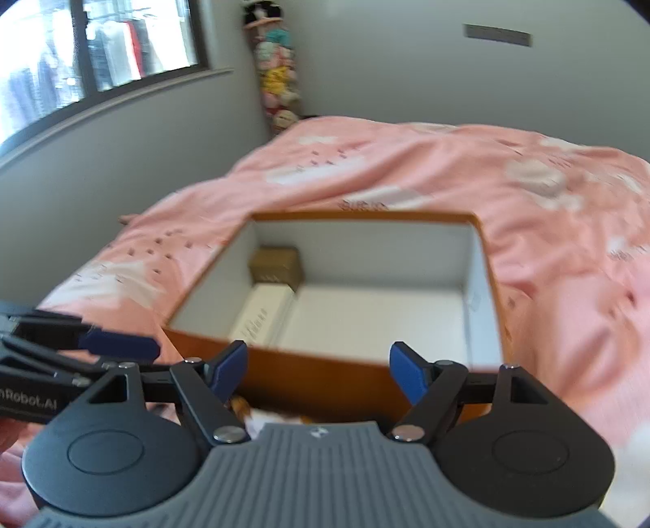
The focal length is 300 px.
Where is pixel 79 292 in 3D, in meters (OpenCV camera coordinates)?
(-0.346, 0.026, 0.334)

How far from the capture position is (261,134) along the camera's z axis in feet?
6.627

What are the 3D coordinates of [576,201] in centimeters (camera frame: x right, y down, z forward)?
(55.3, -15.8, 46.8)

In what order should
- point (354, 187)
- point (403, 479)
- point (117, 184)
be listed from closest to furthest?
point (403, 479) → point (354, 187) → point (117, 184)

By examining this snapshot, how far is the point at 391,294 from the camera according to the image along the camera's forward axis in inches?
15.69

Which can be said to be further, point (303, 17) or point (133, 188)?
point (303, 17)

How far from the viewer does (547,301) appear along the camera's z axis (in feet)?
0.855

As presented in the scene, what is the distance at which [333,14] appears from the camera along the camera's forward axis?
4.801ft

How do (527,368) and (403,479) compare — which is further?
(527,368)

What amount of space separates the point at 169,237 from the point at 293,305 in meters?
0.299

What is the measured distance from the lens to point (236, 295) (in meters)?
0.379

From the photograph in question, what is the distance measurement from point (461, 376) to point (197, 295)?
27.9cm

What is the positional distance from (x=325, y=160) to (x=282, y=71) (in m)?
1.455

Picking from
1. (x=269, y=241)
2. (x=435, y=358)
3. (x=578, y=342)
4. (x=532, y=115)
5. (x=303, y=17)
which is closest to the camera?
(x=578, y=342)

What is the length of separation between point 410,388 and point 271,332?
0.267m

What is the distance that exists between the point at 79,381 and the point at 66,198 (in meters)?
1.362

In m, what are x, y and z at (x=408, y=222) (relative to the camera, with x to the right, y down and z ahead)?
(0.104, -0.061, 0.348)

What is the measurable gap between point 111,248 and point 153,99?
3.960 ft

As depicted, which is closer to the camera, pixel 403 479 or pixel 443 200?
pixel 403 479

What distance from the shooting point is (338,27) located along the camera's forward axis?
4.967 feet

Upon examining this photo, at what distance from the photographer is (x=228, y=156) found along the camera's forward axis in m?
1.789

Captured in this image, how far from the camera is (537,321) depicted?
0.826 ft

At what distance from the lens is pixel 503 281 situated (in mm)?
362
